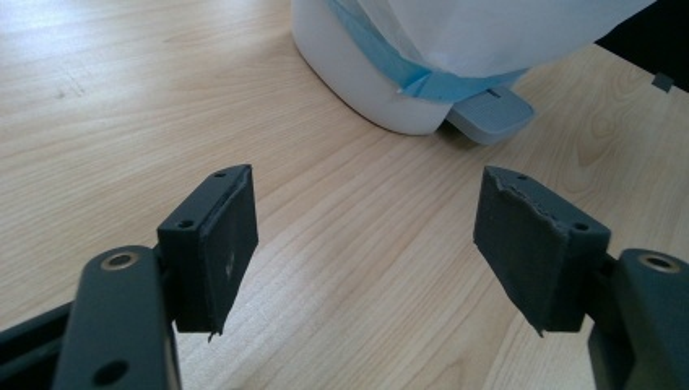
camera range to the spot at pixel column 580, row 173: 28.1 cm.
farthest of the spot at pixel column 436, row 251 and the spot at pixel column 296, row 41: The spot at pixel column 296, row 41.
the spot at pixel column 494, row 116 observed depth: 24.8 cm.
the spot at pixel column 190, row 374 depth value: 14.0 cm.
